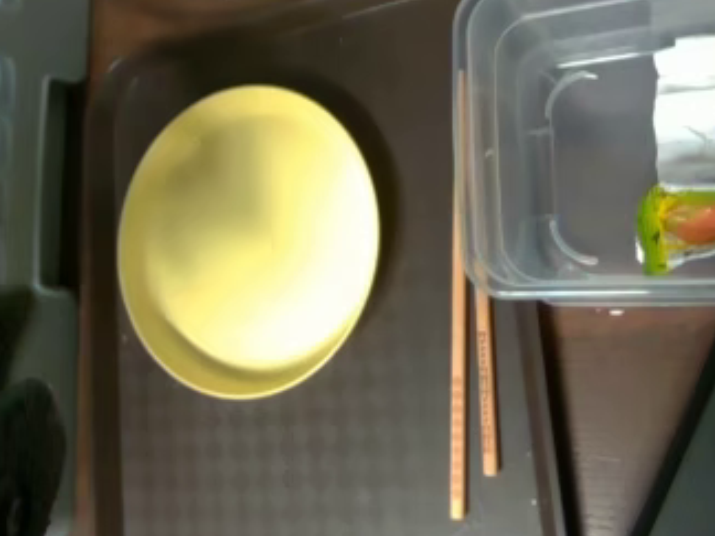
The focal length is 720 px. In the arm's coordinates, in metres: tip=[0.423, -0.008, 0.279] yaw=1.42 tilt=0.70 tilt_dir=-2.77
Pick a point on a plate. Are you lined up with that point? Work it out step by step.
Plate: at (248, 223)
Spot straight below the gripper: (631, 346)
Error right in the image ~ -0.226 m
Error up in the image ~ 0.068 m
Image right, in the arm's axes = (cos(yaw), sin(yaw)) = (cos(1.42), sin(1.42)) = (0.150, 0.989)
Image up, in the arm's axes = (-sin(yaw), cos(yaw)) = (-0.989, 0.150)
Move = error right * image right + error up * image up = -0.226 * (0.150, 0.989) + 0.068 * (-0.989, 0.150) = (-0.101, -0.213) m
Target = tip + move = (0.423, -0.008) + (-0.101, -0.213) = (0.322, -0.221) m
Distance to move = sqrt((-0.101)**2 + (-0.213)**2) = 0.236 m
Lined up (within 0.02 m)? 0.236 >= 0.02, so no
